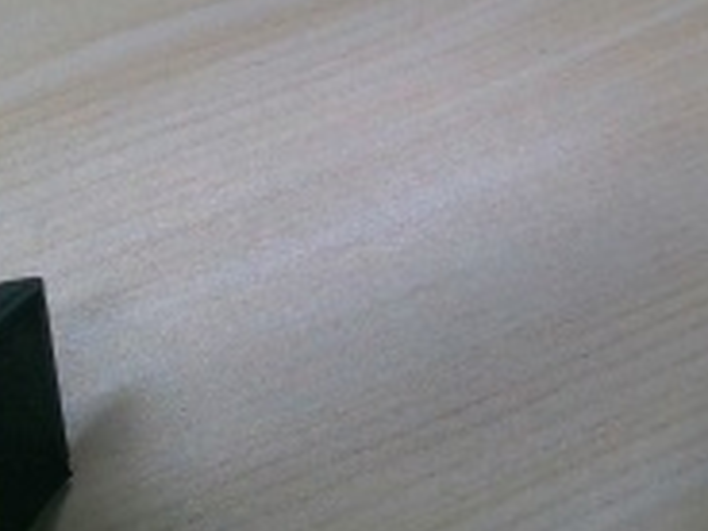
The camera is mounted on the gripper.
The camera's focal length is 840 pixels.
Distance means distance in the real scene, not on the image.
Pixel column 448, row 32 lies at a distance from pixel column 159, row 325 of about 0.085 m.
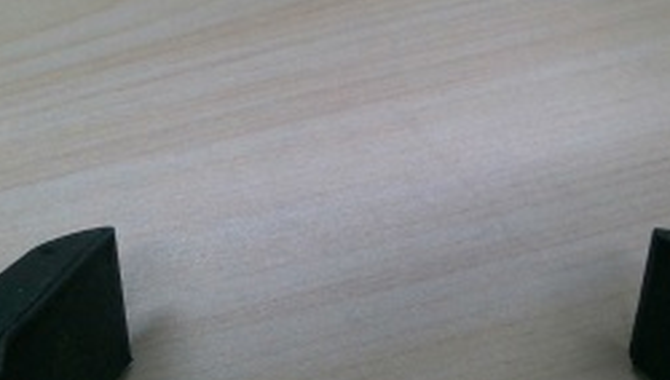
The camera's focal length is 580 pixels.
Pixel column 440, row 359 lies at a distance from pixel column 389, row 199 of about 0.051 m.
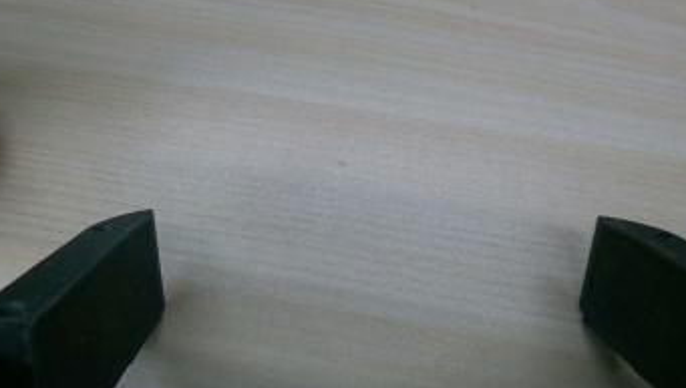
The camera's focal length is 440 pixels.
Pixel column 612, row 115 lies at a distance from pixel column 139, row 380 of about 0.203 m.
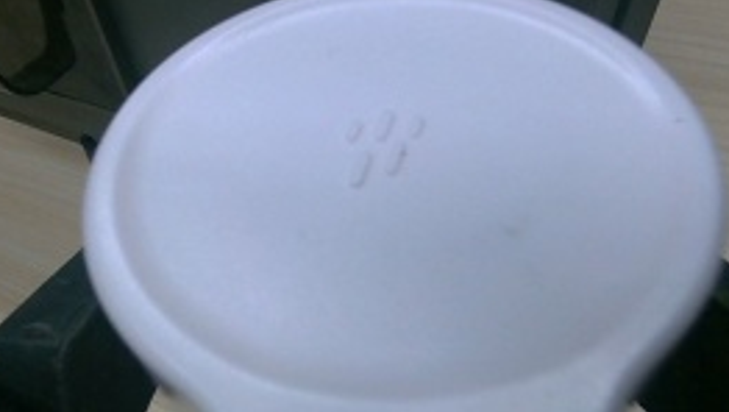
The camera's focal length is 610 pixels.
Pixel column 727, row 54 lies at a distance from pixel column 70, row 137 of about 0.320 m.
